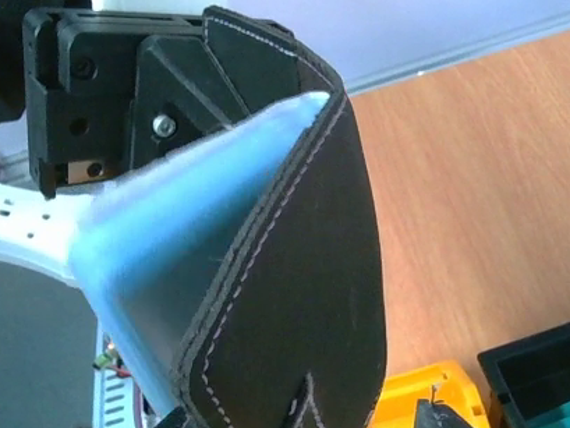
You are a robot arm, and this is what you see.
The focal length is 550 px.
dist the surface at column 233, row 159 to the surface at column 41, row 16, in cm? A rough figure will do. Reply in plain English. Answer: The distance of the surface at column 233, row 159 from the surface at column 41, row 16 is about 10 cm.
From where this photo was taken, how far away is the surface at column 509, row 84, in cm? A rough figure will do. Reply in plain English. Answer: Relative to the camera, the surface at column 509, row 84 sits at a depth of 61 cm.
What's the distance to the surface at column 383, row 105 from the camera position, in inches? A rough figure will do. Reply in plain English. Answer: The distance from the camera to the surface at column 383, row 105 is 25 in.
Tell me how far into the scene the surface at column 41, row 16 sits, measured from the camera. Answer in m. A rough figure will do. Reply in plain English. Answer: From the lens, the surface at column 41, row 16 is about 0.17 m away.
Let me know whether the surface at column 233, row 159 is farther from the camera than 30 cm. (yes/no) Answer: No
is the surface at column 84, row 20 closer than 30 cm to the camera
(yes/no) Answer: Yes
